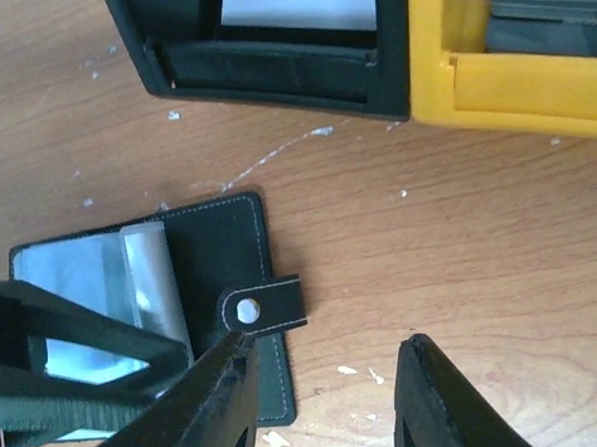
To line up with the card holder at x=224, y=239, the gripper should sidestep left.
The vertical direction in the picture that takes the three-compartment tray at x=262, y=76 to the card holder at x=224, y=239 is down.
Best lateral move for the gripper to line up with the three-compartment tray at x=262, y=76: left.
